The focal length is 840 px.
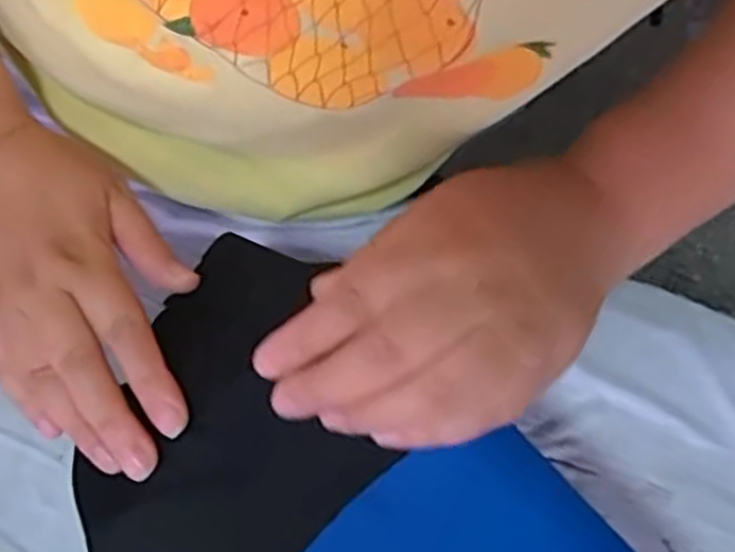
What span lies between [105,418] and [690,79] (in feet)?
0.807

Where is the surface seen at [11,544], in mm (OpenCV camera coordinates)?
(-185, 139, 411)

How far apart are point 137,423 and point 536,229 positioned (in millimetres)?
162

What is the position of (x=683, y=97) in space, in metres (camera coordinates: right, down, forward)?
(0.109, -0.063, 0.322)

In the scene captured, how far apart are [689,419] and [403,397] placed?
10.52 inches

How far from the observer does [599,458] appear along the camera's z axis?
482 millimetres

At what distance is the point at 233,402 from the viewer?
32.7 centimetres

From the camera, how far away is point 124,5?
0.917 feet

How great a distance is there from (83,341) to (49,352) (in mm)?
16

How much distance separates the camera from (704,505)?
1.592 ft

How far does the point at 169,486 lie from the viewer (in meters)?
0.317

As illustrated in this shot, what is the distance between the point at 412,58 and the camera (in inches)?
10.92

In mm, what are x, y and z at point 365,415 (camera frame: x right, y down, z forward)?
(-2, 49, 298)

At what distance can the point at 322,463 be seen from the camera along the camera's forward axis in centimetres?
32.3

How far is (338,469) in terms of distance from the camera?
0.323 metres

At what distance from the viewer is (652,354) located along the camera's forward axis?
50.2 cm
